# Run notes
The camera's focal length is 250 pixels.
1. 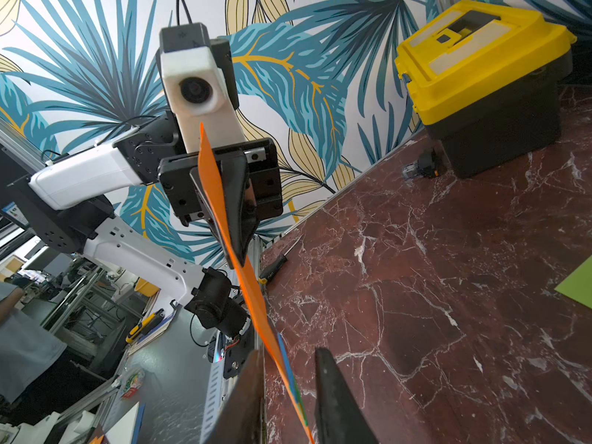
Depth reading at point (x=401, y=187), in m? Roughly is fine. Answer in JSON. {"answer_m": 0.55}
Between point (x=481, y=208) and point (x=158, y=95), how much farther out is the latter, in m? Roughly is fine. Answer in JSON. {"answer_m": 0.20}
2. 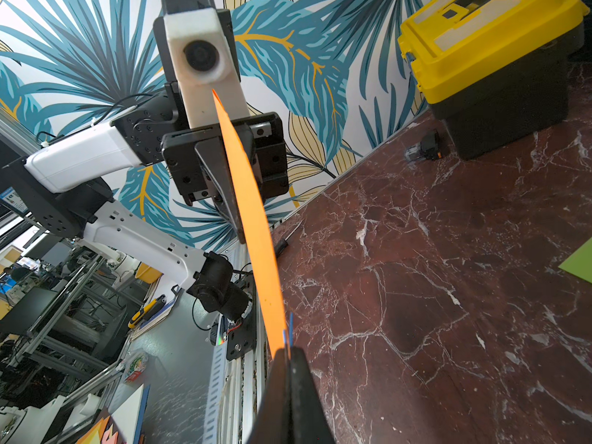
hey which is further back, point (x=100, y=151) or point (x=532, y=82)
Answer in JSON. {"answer": "point (x=532, y=82)"}
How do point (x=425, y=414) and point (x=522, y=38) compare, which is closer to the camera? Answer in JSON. {"answer": "point (x=425, y=414)"}
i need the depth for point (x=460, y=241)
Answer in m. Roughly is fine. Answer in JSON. {"answer_m": 0.37}
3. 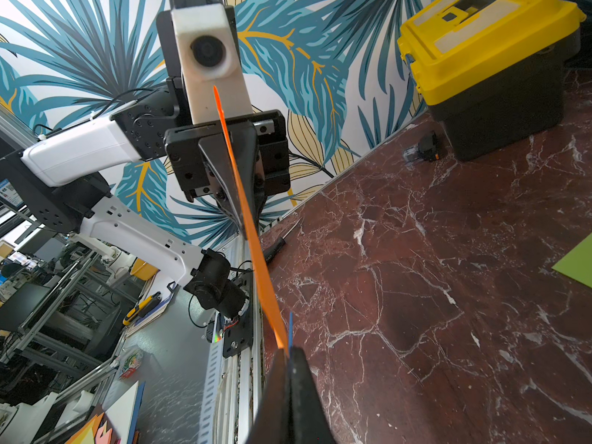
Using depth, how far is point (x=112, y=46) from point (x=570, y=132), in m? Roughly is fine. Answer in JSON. {"answer_m": 0.87}
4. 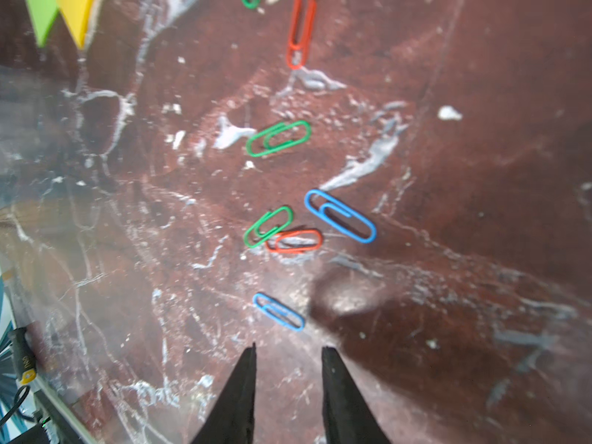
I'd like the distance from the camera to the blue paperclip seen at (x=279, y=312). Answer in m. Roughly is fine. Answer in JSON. {"answer_m": 0.12}
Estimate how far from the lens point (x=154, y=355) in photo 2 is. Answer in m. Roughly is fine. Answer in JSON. {"answer_m": 0.67}
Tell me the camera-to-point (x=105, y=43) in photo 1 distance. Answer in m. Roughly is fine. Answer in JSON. {"answer_m": 0.54}
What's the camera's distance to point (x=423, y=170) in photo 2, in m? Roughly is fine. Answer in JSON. {"answer_m": 0.51}
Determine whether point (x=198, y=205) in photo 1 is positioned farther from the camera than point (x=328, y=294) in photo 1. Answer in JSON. {"answer": false}
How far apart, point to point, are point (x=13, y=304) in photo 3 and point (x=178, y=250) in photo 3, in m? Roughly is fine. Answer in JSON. {"answer_m": 2.26}
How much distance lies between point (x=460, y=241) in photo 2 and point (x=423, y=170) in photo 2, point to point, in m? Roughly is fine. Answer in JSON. {"answer_m": 0.18}
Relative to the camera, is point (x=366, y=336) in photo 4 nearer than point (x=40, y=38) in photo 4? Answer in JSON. {"answer": true}
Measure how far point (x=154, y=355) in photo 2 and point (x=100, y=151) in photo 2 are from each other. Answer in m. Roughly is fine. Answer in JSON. {"answer_m": 0.57}
